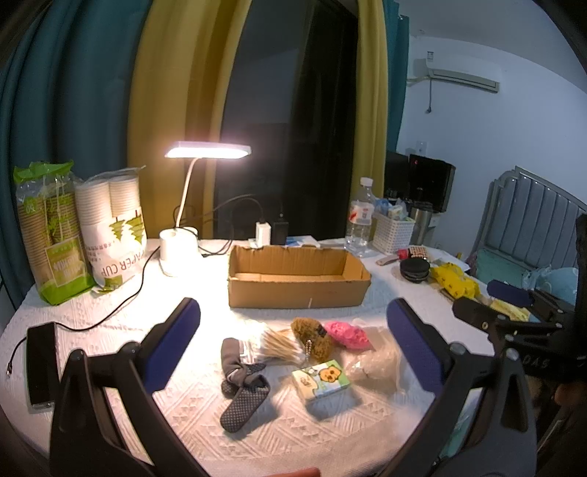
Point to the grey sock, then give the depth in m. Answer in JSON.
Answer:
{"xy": [240, 382], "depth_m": 0.216}

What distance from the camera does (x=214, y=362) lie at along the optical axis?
0.867ft

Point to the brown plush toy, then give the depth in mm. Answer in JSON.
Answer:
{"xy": [312, 332], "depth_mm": 298}

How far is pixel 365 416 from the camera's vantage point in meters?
0.20

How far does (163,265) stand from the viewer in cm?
44.4

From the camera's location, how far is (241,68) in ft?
2.37

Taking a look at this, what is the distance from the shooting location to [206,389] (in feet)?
0.72

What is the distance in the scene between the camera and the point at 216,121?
56.6 centimetres

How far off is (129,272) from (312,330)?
37.2 centimetres

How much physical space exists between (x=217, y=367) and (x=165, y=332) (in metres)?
0.23

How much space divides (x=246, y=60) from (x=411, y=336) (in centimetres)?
104.2

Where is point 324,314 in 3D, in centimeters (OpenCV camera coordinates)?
(6.2, 14.2, 39.6)

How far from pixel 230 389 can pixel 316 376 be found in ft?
0.35

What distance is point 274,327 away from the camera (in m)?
0.35

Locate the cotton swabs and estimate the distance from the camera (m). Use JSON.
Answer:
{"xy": [278, 345], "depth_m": 0.281}

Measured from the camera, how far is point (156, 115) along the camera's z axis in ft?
1.45

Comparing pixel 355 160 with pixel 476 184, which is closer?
pixel 355 160

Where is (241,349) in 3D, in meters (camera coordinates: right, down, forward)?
(-0.063, 0.143, 0.258)

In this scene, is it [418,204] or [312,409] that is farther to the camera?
[418,204]

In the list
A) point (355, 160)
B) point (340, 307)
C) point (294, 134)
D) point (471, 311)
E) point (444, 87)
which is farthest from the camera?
point (444, 87)
